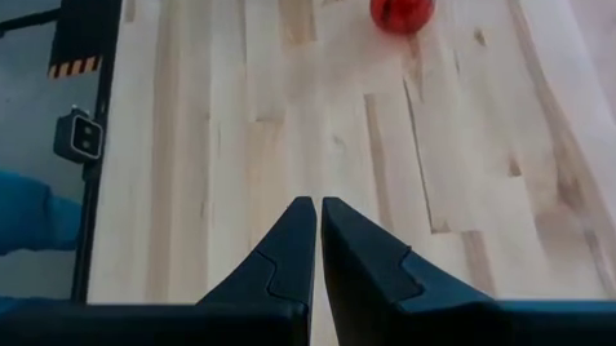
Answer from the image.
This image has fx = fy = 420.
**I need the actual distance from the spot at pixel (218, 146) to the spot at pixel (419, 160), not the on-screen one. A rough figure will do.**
0.22 m

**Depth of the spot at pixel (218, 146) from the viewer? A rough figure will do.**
0.47 m

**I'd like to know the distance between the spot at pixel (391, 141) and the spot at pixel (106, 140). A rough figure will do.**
0.34 m

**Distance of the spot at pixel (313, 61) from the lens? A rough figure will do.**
0.47 m

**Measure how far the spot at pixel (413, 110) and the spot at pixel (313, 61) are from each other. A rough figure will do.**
0.13 m

